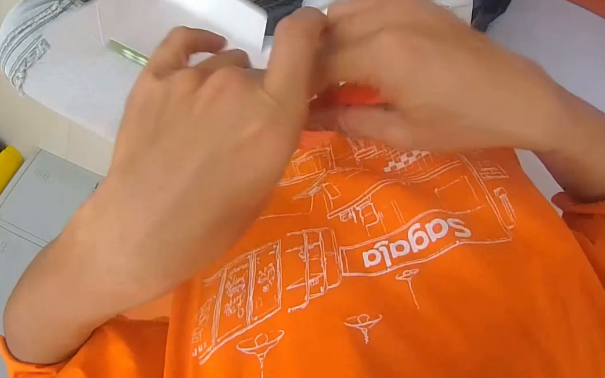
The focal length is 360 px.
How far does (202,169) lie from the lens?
137mm

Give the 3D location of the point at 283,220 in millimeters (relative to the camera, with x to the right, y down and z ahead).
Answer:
(-15, 25, 284)

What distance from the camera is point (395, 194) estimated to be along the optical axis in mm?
249

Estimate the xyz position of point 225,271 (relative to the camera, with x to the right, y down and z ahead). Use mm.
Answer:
(-57, 63, 258)

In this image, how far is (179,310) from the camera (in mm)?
257

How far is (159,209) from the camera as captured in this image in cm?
13.6

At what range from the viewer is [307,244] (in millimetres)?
251

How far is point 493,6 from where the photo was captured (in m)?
0.855

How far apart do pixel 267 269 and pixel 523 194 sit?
0.187m

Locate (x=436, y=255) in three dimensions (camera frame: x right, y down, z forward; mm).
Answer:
(81, 42, 204)

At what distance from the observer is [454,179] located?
24.2 cm

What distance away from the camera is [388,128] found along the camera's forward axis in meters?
0.184

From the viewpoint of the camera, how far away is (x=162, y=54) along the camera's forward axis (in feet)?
0.503
